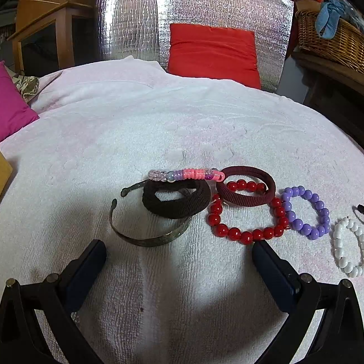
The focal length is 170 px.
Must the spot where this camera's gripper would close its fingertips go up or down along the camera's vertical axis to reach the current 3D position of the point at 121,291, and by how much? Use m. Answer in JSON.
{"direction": "down", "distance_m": 0.019}

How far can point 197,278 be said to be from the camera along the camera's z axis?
3.48 inches

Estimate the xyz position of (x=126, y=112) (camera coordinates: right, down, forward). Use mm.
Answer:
(-85, -108, 243)

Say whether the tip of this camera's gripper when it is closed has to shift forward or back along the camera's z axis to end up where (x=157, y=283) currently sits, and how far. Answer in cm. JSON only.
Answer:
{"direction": "back", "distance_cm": 4.3}

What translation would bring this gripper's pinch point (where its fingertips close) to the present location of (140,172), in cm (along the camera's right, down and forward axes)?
(-3.3, -5.2, 2.2)

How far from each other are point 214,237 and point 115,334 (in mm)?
87

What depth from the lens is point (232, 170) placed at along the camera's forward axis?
0.489ft

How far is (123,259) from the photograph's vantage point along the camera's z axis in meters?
0.09

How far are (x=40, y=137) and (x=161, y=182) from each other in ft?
0.79

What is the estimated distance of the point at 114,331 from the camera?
0.06 m

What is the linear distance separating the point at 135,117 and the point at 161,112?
0.128 ft

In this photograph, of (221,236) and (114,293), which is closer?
(114,293)

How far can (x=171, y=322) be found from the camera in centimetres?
6.9

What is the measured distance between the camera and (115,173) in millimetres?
148

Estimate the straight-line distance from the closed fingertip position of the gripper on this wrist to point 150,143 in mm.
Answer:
105

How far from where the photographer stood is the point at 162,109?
25.0 cm

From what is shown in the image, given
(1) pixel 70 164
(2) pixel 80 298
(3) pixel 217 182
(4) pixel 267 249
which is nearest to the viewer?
(2) pixel 80 298

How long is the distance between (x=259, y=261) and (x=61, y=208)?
0.501ft

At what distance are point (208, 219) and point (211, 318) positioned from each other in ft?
0.21

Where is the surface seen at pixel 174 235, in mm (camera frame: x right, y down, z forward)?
(-5, 34, 106)

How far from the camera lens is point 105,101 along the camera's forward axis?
1.019 feet

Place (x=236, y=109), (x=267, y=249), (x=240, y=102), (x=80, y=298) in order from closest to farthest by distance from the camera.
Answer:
(x=80, y=298) < (x=267, y=249) < (x=236, y=109) < (x=240, y=102)

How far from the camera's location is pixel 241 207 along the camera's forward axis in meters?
0.13

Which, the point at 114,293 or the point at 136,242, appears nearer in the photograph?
the point at 114,293

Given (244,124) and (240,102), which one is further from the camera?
(240,102)

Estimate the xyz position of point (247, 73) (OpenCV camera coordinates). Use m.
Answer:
(0.272, -0.456, 0.576)

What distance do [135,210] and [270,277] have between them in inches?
3.93
